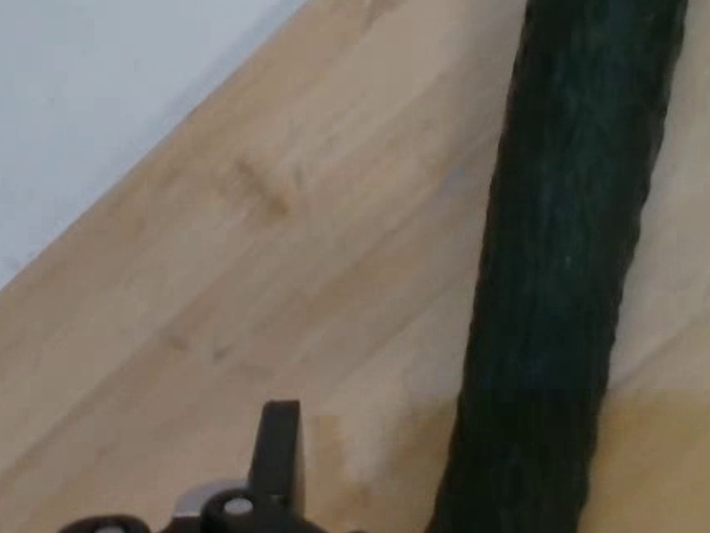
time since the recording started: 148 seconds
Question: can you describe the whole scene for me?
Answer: a long dark green cucumber lies on a light wooden surface, running off the top and bottom of the view on the right. part of a black gripper pokes in at the bottom left, and there's a plain pale grey area in the top left corner.

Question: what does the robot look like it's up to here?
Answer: it looks like the gripper is near a cucumber, maybe about to pick it up.

Question: Is the cucumber at pixel [573, 224] more distant from the camera than 100 millimetres?
Answer: yes

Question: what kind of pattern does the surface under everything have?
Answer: diagonal wood grain

Question: How far is the spot at pixel [558, 81] from where the picture was taken?
Answer: 254 millimetres

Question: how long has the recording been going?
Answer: it's been going for 148 seconds.

